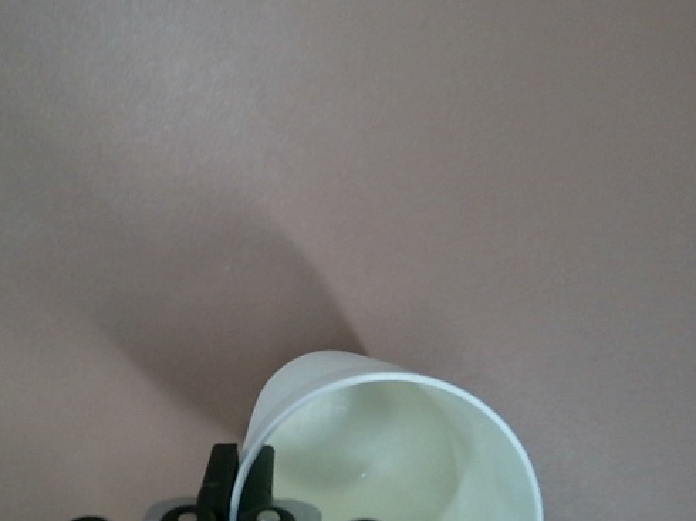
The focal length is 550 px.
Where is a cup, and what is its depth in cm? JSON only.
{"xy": [382, 442], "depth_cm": 21.6}
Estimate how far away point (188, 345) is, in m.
0.214
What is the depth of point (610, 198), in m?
0.209
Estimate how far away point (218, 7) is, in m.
0.202
